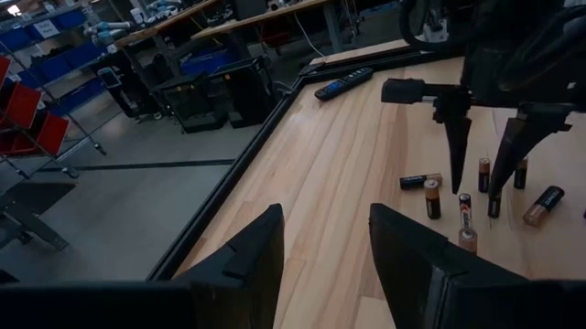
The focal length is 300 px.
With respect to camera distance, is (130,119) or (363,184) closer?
(363,184)

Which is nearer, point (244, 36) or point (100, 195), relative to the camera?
point (100, 195)

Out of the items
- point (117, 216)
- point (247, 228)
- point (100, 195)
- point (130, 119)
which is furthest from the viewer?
point (130, 119)

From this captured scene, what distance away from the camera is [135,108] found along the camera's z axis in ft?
12.774

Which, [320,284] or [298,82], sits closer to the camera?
[320,284]

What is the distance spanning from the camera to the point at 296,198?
43.1 cm

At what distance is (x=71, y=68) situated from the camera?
15.417ft

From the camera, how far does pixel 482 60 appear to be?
220 millimetres

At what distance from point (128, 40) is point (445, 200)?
12.494ft

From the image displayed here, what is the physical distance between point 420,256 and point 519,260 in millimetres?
266

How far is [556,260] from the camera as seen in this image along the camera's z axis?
0.251 m

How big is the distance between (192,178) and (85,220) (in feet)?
3.191

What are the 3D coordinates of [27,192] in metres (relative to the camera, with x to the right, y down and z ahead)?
(-3.071, 0.290, 3.362)

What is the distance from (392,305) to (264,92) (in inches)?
99.25

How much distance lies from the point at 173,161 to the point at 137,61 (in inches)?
62.10

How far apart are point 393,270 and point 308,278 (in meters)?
0.255

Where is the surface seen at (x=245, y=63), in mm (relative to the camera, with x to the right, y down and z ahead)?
(-404, -855, 2436)

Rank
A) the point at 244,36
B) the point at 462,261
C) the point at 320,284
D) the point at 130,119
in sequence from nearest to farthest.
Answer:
the point at 462,261 → the point at 320,284 → the point at 244,36 → the point at 130,119

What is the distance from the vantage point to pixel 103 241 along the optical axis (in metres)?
2.073

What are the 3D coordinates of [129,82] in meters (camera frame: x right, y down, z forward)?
(-2.029, -1.038, 3.610)

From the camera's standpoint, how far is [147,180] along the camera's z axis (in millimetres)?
2579

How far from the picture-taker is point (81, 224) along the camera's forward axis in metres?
2.372

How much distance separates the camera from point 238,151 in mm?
2419
